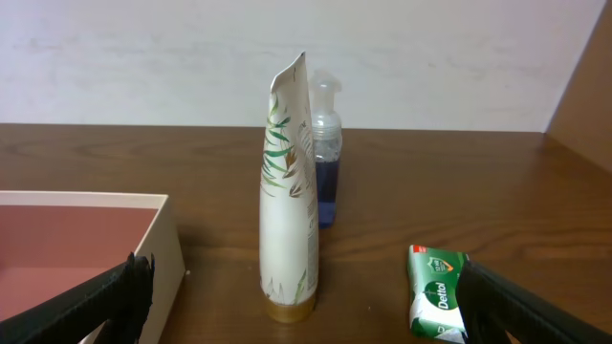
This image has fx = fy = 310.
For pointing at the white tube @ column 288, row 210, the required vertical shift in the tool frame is down.
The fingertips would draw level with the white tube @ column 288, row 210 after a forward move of 10 cm.
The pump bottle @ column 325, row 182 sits 24 cm from the gripper's fingertips.
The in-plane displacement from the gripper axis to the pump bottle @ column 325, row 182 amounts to 2 cm to the right and 8 cm down.
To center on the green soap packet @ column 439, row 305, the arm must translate right.
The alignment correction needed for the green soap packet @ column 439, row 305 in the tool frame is 11 cm to the right and 13 cm down.
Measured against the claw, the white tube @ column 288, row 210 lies left.
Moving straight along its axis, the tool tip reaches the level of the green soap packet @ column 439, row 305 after 11 cm.
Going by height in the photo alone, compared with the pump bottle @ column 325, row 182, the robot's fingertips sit lower.
